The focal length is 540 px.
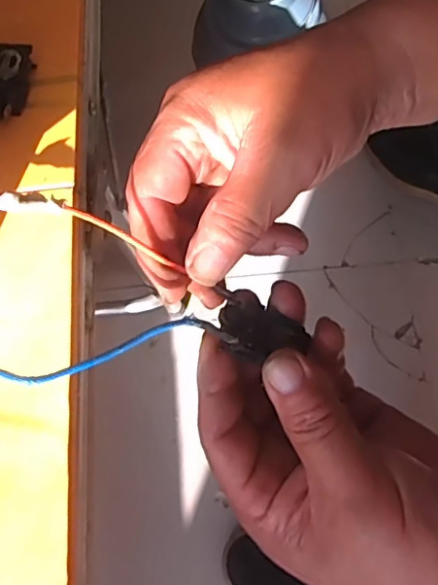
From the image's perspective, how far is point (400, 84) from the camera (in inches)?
8.61

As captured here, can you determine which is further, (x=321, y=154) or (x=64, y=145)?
(x=64, y=145)

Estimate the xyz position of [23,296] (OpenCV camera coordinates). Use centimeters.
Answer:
(-8.9, 0.0, 24.9)

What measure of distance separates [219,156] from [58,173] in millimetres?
89

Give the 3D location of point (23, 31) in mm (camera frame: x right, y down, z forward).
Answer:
(-109, -145, 280)

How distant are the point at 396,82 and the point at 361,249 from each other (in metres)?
0.58

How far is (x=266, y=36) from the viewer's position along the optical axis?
47.1 centimetres

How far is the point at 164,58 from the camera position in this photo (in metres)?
0.86

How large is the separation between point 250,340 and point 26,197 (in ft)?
0.34

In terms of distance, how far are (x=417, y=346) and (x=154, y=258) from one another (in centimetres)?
62.1

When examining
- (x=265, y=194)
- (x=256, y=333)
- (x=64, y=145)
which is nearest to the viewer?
(x=265, y=194)

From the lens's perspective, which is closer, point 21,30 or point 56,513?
point 56,513

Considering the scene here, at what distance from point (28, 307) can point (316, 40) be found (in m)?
0.17

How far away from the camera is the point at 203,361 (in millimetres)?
239

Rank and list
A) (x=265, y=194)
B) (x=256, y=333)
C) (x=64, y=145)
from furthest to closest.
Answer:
(x=64, y=145) > (x=256, y=333) > (x=265, y=194)

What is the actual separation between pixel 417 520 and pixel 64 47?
26.9 cm

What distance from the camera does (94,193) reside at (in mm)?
285

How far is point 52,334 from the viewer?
0.797 feet

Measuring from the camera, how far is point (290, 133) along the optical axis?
0.644ft

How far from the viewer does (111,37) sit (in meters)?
0.83

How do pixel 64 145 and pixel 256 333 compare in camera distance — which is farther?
pixel 64 145

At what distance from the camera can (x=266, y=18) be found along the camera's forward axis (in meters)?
0.46

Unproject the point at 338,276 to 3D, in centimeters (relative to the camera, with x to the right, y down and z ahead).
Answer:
(17.0, -2.8, 77.7)
